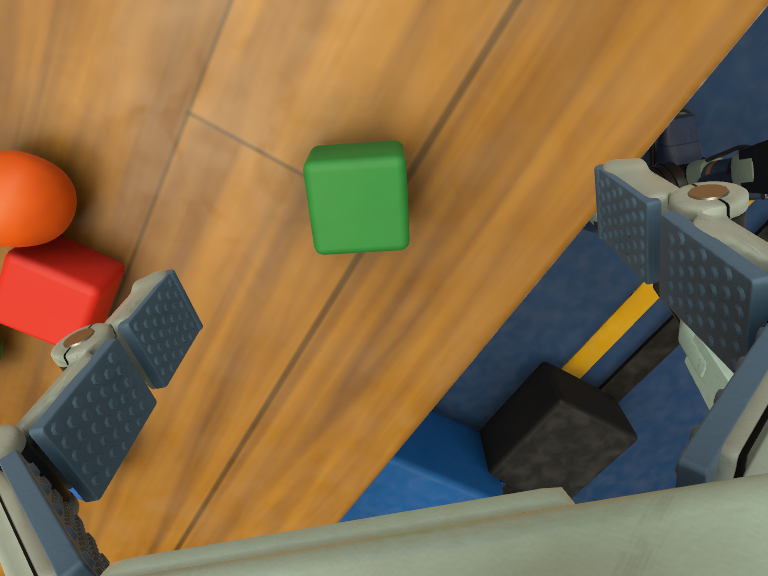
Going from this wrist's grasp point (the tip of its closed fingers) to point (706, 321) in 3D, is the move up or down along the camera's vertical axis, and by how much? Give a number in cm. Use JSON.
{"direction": "down", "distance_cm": 1.9}

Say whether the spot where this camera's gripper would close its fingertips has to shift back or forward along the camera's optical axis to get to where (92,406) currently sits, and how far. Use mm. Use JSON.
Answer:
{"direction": "back", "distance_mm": 46}

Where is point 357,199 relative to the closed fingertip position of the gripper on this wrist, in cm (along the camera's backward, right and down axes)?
(-13.0, -1.5, -4.0)

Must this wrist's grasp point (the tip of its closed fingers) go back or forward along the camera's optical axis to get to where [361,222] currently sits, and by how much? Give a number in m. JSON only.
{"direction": "forward", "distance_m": 0.137}

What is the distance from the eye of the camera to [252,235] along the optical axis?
0.36m

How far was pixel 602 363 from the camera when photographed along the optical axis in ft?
4.90

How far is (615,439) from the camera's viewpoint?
139.5cm

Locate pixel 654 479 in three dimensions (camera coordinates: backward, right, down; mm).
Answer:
(-1735, 915, 648)

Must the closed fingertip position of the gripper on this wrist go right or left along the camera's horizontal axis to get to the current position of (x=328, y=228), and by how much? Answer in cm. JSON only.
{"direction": "left", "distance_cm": 3.3}

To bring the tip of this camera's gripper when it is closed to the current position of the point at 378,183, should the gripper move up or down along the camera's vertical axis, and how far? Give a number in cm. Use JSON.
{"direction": "up", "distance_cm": 4.8}

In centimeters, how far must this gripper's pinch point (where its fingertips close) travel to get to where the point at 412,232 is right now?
19.2

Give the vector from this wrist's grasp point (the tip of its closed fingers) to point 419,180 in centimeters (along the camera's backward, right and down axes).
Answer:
(-17.1, 2.4, -6.0)

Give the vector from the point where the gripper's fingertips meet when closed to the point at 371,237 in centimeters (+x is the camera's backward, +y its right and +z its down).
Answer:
(-14.2, -0.7, -1.9)

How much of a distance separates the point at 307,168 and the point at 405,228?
0.222 ft

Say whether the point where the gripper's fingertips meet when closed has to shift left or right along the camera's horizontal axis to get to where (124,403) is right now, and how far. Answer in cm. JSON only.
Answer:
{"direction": "left", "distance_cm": 6.8}

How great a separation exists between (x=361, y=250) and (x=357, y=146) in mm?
64

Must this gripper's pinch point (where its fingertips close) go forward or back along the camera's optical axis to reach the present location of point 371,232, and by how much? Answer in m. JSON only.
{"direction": "forward", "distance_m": 0.140}

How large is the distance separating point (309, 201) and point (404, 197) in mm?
56

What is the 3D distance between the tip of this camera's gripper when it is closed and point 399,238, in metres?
0.14

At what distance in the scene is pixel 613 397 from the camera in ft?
5.02
